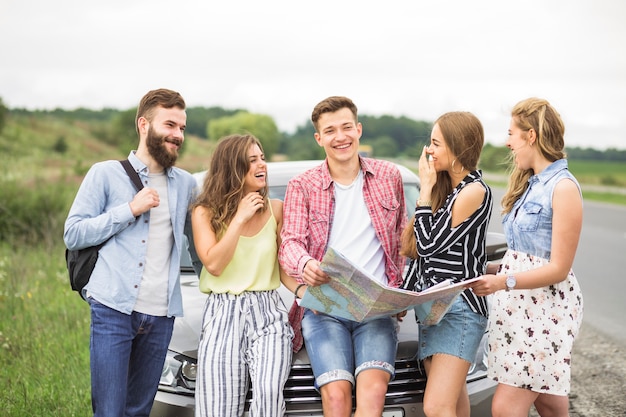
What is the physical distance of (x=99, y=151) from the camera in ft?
178

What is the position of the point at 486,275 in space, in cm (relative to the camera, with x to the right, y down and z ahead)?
(76, 29, 306)

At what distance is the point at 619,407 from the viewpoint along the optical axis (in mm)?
4750

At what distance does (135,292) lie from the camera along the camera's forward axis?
3303 millimetres

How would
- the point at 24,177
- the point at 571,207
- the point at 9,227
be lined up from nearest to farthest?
the point at 571,207, the point at 9,227, the point at 24,177

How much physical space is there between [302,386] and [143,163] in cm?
135

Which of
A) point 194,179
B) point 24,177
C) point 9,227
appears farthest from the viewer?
point 24,177

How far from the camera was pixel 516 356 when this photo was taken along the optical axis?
319cm

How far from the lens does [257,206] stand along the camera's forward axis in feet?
11.6

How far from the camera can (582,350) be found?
639 centimetres

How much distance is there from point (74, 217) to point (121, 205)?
22 centimetres

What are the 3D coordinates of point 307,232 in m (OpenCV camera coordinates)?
(-0.03, 0.13, 3.66)

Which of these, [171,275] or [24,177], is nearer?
[171,275]

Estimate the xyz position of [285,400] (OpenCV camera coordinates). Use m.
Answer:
(-0.13, 0.91, 3.30)

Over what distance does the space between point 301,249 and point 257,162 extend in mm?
545

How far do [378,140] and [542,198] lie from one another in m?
71.1

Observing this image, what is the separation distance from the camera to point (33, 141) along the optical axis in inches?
1769

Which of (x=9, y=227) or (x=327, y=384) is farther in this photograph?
(x=9, y=227)

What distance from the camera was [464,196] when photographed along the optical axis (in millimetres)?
3217

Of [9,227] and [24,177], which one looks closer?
[9,227]

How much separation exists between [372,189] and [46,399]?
2796 millimetres

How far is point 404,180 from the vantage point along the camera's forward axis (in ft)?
16.8

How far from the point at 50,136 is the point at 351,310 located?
5015cm
